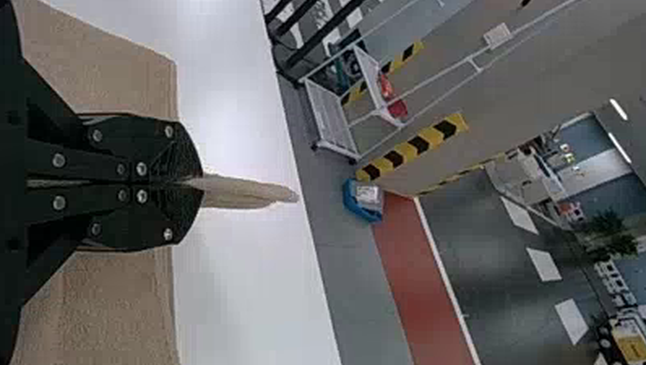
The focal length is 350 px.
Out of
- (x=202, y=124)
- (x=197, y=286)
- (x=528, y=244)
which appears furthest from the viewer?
(x=528, y=244)

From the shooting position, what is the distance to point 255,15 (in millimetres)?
730

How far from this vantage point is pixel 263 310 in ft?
1.369

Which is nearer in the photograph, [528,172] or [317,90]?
[317,90]

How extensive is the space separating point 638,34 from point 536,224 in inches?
275.36

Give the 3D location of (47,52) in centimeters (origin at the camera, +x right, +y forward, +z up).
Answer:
(-27.9, 35.3, 13.2)

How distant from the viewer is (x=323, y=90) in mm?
2542

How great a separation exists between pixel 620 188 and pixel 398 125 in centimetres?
1318.2

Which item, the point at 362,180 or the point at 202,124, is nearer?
the point at 202,124

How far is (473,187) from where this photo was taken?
5.082 m

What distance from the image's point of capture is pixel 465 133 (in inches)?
85.59

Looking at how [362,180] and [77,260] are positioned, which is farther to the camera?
[362,180]

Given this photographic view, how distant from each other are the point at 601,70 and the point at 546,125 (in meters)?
0.507

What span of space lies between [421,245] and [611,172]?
12.439m

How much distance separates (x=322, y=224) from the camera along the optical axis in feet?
6.401

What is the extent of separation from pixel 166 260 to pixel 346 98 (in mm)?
2473

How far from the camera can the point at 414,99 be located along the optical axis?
2278 millimetres

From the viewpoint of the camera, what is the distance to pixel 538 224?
7.839 meters

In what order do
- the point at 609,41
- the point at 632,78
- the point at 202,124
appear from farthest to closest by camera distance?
1. the point at 632,78
2. the point at 609,41
3. the point at 202,124

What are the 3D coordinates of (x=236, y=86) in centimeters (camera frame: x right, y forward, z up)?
(-14.3, 57.8, 15.8)

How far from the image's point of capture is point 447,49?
7.230 ft

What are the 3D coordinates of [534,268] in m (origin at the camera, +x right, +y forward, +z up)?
(3.361, 5.571, -1.366)

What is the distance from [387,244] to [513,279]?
2.882 metres
